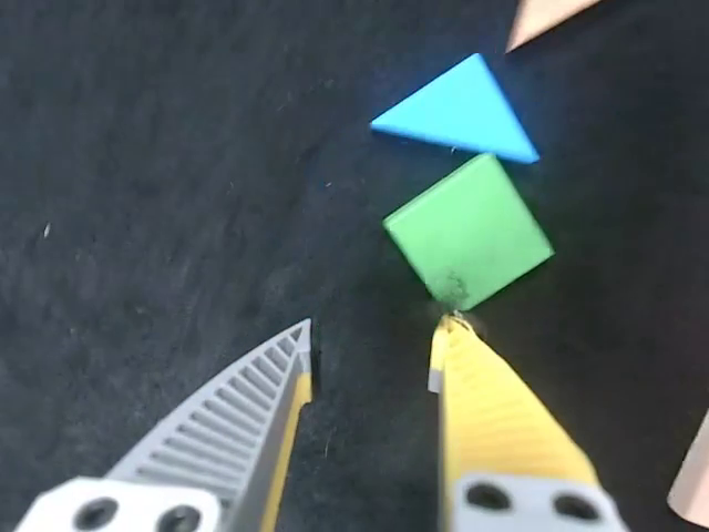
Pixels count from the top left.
Between point (171, 450) and point (228, 280), the one more in the foreground is point (171, 450).
The nearer to the camera, of point (218, 512) and point (657, 381), is point (218, 512).
The segment joining point (295, 110) and point (684, 165) has a length of 11.3 cm.
Point (684, 165) sits 14.5 cm from the camera.
The distance from the camera to point (687, 144) is 14.5 cm.
Point (228, 280) lies at a distance from point (687, 144) of about 13.8 cm.
As the crow flies, point (218, 512) to point (171, 450) is 1.9 cm.
